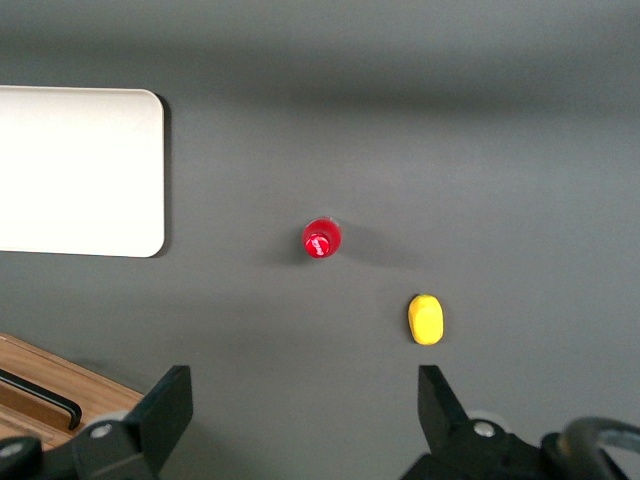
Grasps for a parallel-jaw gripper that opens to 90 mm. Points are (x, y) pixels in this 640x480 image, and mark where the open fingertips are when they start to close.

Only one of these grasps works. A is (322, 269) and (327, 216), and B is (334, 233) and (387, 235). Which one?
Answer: A

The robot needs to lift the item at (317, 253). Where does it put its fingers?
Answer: [[296, 251], [341, 232]]

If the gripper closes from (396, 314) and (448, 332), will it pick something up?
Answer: Yes

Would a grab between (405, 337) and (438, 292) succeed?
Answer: Yes

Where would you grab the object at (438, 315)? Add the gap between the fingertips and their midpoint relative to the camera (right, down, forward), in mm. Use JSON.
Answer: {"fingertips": [[402, 317], [444, 316]], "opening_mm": 67, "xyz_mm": [157, 122, 612]}

